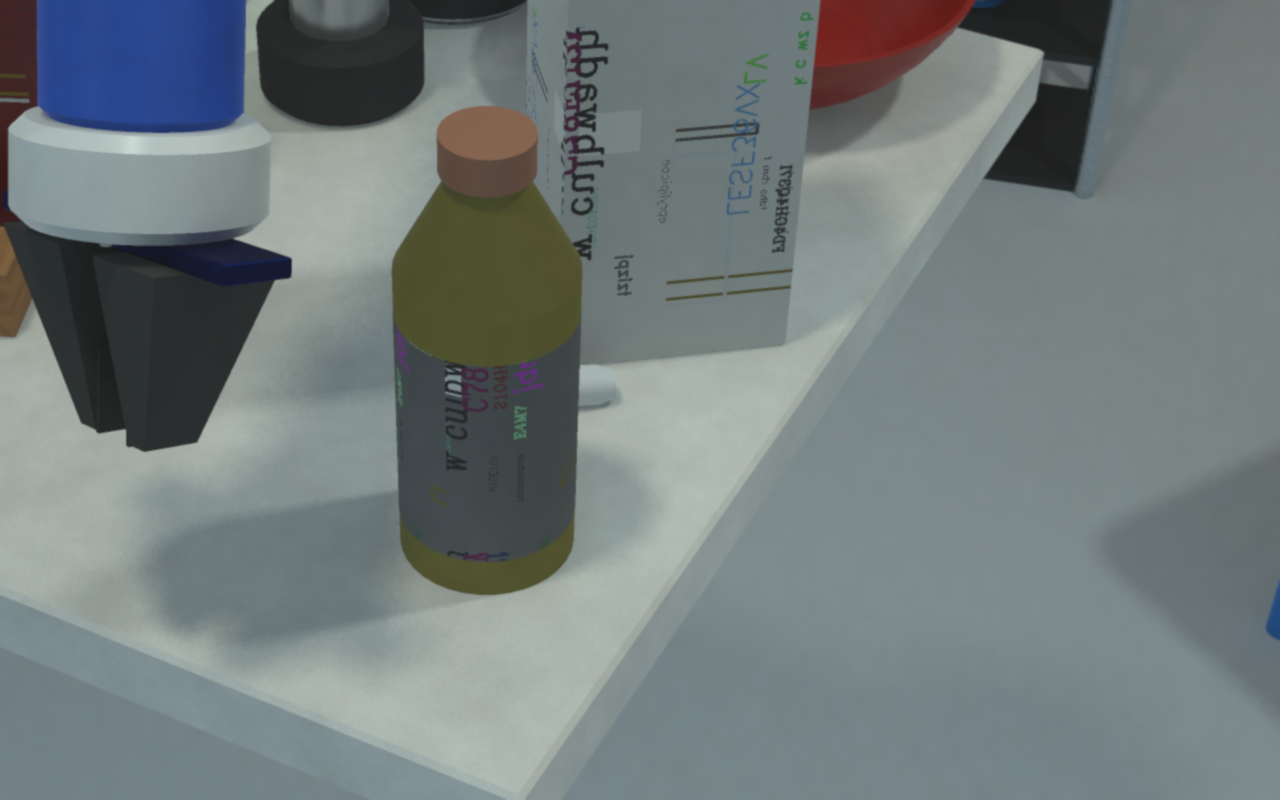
Give me the range from the camera to the bottle at (x=487, y=365). (Unit: cm) Tell me briefly.
Roughly 70.1 cm from the viewpoint.
What's the camera's distance to point (x=1061, y=216) in cm? Tell me briefly.
It's 248.5 cm away.
Camera-to-point (x=204, y=37) range in cm? Tell me briefly.
62.4 cm from the camera.
What's the spatial distance between the bottle at (x=487, y=365) and point (x=204, y=37) in cm? Tell me briefly.
approx 13.7 cm
Please report the distance between the lens and point (x=636, y=243). (Unit: cm) Tell me briefly.
The camera is 82.8 cm from point (x=636, y=243).
Compute the norm of the vector from point (x=560, y=297) to point (x=121, y=337). (Unit: cm) Tell me briefly.
13.4 cm
Assess if point (x=560, y=297) is at a larger distance from the camera than point (x=6, y=250).
No.
